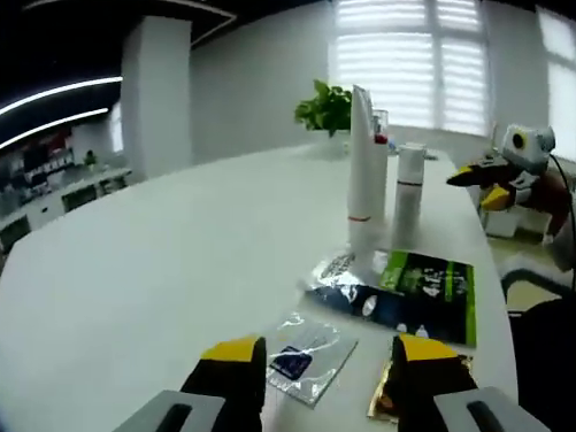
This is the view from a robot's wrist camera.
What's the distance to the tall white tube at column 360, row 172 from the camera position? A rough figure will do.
261 mm.

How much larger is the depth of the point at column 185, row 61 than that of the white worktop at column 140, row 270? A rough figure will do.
2093 mm.

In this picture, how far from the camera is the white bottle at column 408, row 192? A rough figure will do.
240 mm.

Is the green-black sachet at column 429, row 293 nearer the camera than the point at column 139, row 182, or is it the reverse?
The green-black sachet at column 429, row 293.

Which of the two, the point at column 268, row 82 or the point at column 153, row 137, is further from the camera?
The point at column 268, row 82.

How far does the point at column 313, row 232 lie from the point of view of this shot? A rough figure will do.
332 mm.

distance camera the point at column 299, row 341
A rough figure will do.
159 mm.

